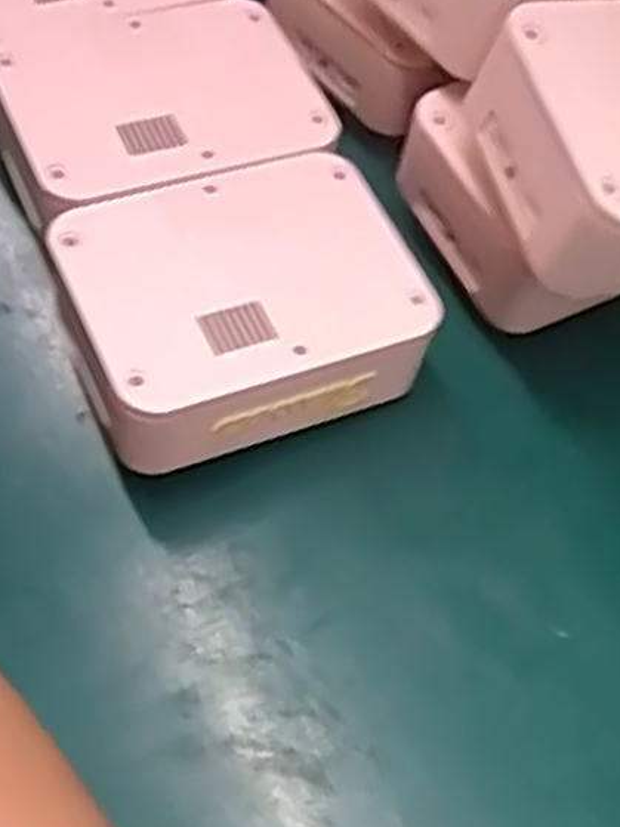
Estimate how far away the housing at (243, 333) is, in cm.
41.8
